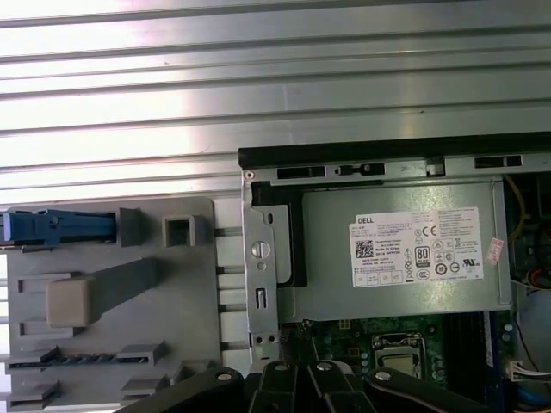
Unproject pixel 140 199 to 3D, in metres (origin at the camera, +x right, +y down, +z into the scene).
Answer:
(-0.143, -0.012, 0.359)

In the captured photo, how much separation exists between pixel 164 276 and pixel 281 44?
274 mm

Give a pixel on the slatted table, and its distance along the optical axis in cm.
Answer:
[258, 86], 36.1 cm

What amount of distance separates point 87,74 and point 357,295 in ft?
1.176

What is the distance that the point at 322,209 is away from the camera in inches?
7.86

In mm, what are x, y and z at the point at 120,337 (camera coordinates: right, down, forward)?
(-161, 132, 349)

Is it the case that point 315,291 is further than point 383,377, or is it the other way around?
point 315,291

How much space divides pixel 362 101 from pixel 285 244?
23.5 centimetres

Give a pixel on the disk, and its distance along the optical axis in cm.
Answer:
(56, 228), 23.4 cm

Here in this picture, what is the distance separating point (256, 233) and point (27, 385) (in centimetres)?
33.5

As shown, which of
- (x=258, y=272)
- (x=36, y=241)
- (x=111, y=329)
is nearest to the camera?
(x=258, y=272)

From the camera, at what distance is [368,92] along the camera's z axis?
0.360 meters

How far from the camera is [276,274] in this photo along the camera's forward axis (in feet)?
0.617

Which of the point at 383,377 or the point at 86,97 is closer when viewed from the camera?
the point at 383,377

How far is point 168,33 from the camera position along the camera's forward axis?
36.3cm

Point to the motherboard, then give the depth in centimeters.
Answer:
(345, 340), 33.4 centimeters

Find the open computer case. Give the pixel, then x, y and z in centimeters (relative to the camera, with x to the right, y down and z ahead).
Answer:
(387, 158), at (6.3, -2.9, 19.0)

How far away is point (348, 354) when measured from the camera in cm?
33.1

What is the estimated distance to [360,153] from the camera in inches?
7.42

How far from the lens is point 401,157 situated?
19.0 cm

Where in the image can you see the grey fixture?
[113, 293]

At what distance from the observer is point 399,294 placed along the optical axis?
0.652 feet

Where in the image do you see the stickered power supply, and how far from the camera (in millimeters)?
(326, 276), 199 millimeters
